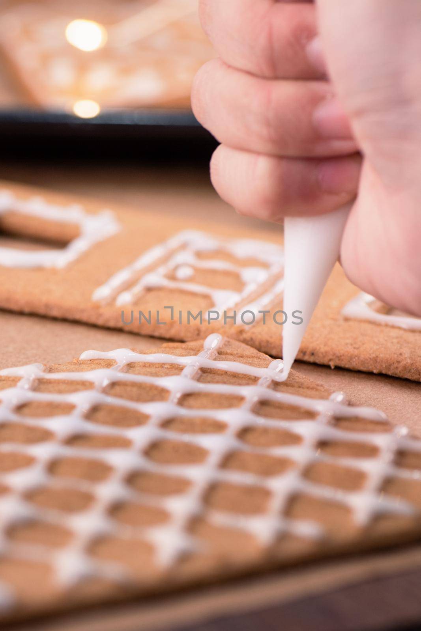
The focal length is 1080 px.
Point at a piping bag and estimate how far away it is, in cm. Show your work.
Location: (307, 271)
Endpoints: (285, 377), (322, 214)
Span in the image = √((322 − 285)² + (377 − 214)²) = 167 px
Physical span ≈ 3.9 cm
Distance = focal length × physical span ÷ span in the image = 1080 × 3.9 ÷ 167 = 25.2 cm
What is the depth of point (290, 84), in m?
0.241
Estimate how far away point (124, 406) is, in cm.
26.4
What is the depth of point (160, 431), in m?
0.253
